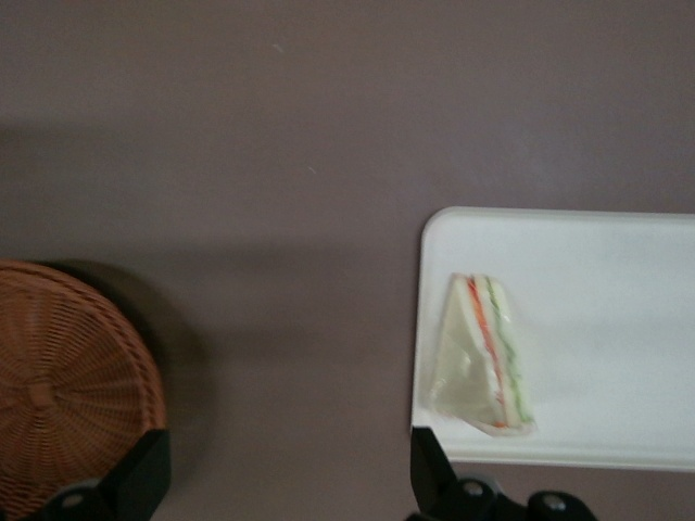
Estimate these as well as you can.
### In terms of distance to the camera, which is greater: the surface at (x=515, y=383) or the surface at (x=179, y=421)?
surface at (x=179, y=421)

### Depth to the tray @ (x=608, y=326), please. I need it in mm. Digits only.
427

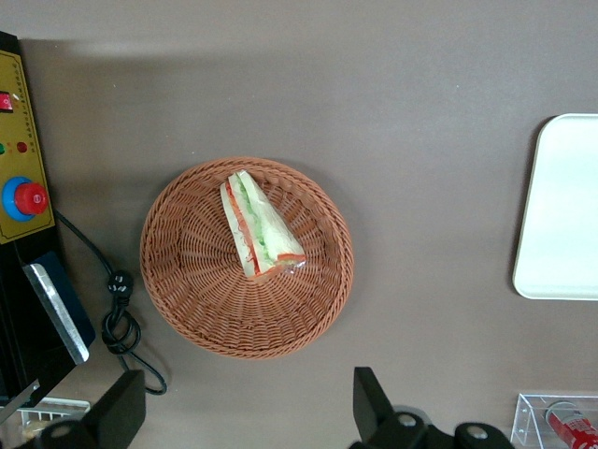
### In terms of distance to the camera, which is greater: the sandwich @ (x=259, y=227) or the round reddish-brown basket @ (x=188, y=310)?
round reddish-brown basket

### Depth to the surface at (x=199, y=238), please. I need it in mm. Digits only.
532

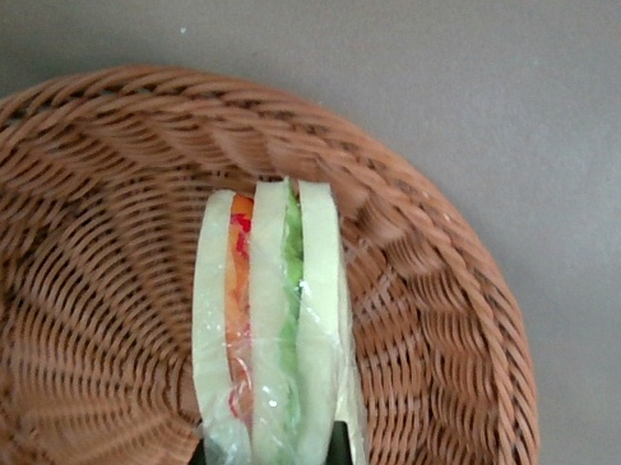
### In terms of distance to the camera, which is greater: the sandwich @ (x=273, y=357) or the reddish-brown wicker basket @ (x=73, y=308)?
reddish-brown wicker basket

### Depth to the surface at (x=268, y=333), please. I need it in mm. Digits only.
137

